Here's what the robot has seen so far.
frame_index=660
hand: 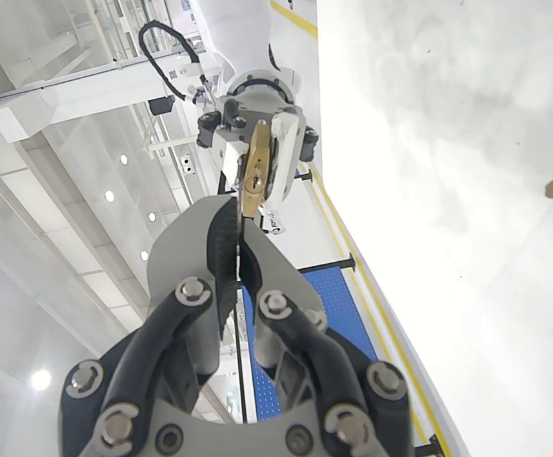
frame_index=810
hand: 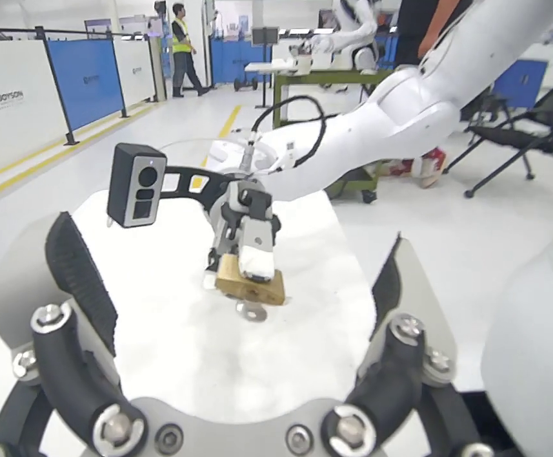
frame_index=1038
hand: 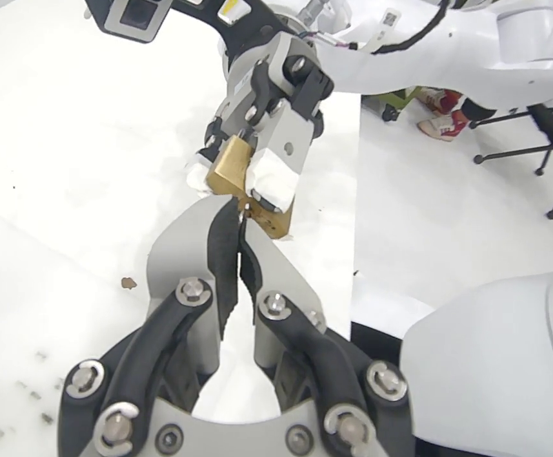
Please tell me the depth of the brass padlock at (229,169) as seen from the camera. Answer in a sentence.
The estimated depth of the brass padlock at (229,169) from the camera is 0.13 m.
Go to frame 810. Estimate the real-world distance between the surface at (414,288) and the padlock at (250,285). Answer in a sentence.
A straight line from the surface at (414,288) to the padlock at (250,285) would be 0.11 m long.
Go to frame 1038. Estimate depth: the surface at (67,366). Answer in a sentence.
Looking through the camera, the surface at (67,366) is about 0.22 m away.
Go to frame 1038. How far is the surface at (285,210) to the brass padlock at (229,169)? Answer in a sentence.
The Euclidean distance from the surface at (285,210) to the brass padlock at (229,169) measures 0.03 m.
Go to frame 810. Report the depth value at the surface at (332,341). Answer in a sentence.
Seen from the camera, the surface at (332,341) lies at a depth of 0.40 m.
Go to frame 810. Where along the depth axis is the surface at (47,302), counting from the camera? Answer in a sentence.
Looking through the camera, the surface at (47,302) is about 0.08 m away.
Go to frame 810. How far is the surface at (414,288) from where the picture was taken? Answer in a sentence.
The surface at (414,288) is at a depth of 0.10 m.
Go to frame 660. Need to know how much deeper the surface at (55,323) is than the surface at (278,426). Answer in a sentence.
Seen from the camera, the surface at (55,323) lies further off than the surface at (278,426) by about 3.47 m.
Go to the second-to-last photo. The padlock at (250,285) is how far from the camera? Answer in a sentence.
The distance from the camera to the padlock at (250,285) comes out to 0.19 m.
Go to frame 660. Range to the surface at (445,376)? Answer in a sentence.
As far as I can tell, the surface at (445,376) is 0.42 m from the camera.
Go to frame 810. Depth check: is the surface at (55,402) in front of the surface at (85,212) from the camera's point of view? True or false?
true
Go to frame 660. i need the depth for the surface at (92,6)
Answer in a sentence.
Looking through the camera, the surface at (92,6) is about 4.14 m away.
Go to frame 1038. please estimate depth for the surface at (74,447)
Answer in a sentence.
From the lens, the surface at (74,447) is about 0.06 m away.
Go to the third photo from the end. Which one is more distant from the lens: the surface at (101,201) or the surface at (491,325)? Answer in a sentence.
Measured from the camera, the farther of the surface at (101,201) and the surface at (491,325) is the surface at (101,201).
